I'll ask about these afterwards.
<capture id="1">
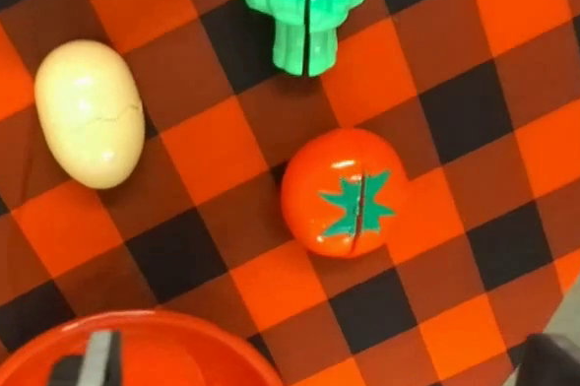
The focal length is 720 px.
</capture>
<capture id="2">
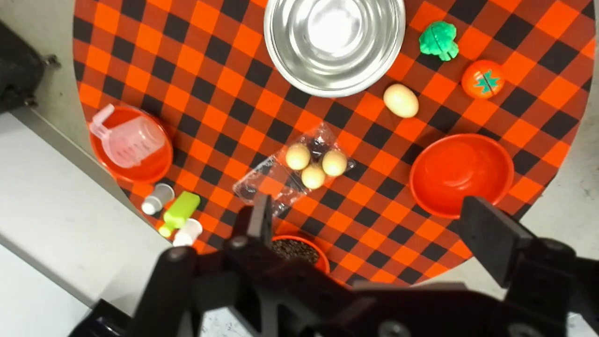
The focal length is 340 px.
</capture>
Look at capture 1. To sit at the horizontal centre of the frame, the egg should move right.
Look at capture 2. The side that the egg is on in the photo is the right.
